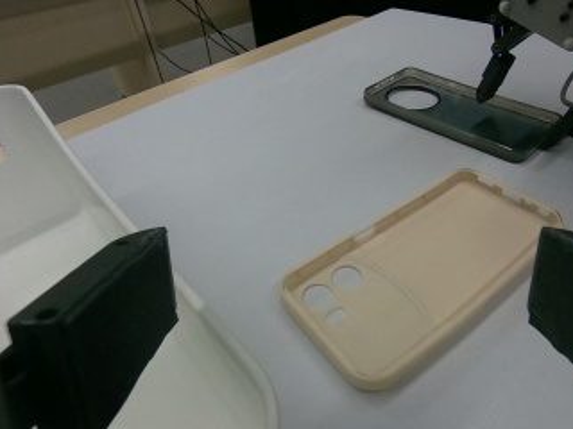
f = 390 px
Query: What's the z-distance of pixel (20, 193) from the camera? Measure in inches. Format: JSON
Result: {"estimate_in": 10.3}
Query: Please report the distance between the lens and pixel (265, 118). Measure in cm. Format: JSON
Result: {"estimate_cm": 37.9}
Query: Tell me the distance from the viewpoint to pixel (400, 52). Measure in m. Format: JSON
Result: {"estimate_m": 0.475}
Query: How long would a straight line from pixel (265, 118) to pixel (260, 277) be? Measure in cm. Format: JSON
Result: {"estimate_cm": 20.0}
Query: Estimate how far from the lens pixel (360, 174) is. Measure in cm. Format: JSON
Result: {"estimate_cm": 29.4}
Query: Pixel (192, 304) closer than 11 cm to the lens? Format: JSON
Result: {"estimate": true}
